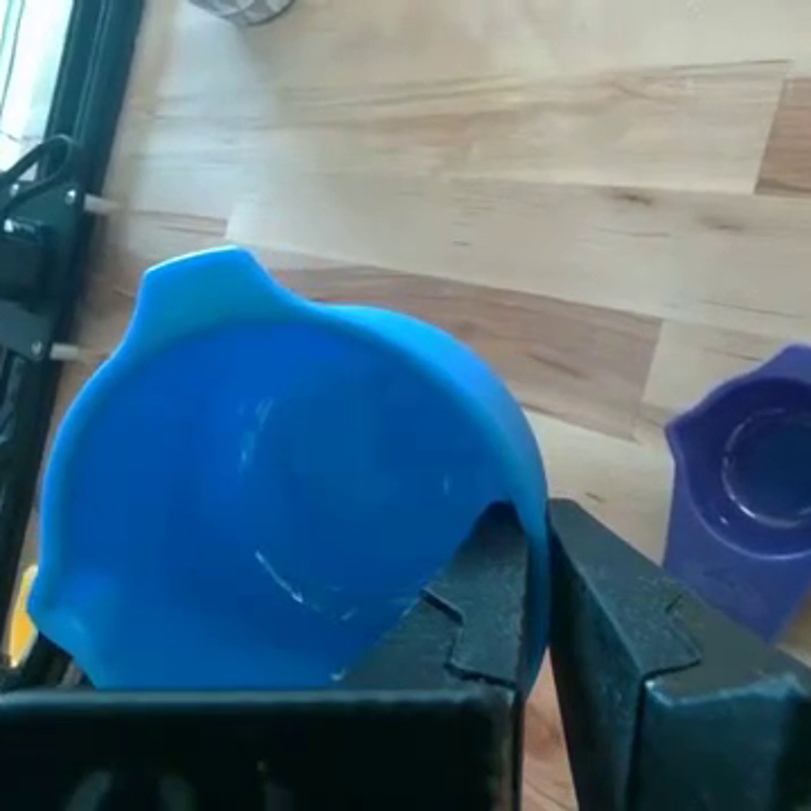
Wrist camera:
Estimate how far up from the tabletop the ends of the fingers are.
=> 5.5 in
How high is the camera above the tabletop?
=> 9.2 in
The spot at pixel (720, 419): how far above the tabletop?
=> 0.7 in
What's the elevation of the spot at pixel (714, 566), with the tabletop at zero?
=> 0.8 in
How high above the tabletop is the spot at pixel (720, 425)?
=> 0.7 in
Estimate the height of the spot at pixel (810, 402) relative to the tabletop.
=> 0.7 in
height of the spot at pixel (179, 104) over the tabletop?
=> 0.0 in
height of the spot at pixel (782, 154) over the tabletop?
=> 0.0 in
